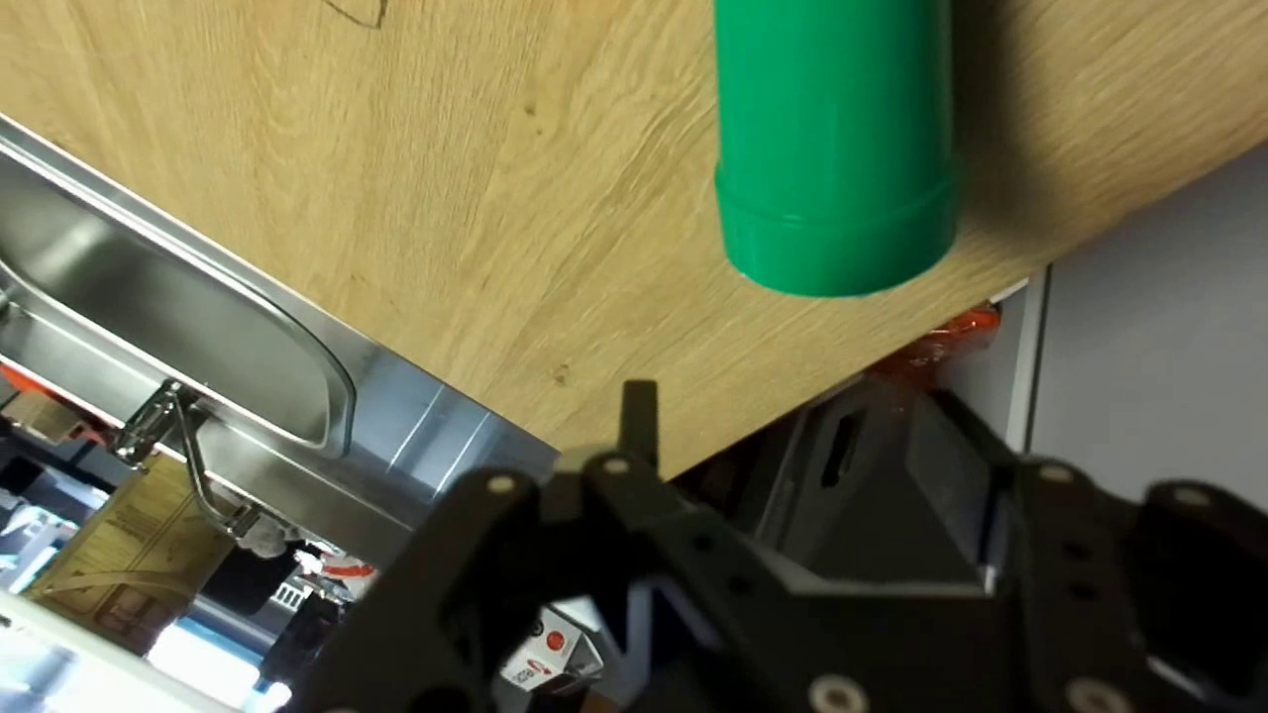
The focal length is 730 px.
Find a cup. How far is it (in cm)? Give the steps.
Position in the image: (833, 150)
Opposite edges: (719, 149), (952, 147)
Size in pixels = √((952 - 719)² + (149 - 147)²) = 233 px
Physical size ≈ 6.5 cm
Distance from the camera = focal length × physical size / size in pixels = 730 × 6.5 / 233 = 20.4 cm
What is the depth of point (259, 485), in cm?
96.7
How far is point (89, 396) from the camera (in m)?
0.947
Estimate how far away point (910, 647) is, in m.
0.087
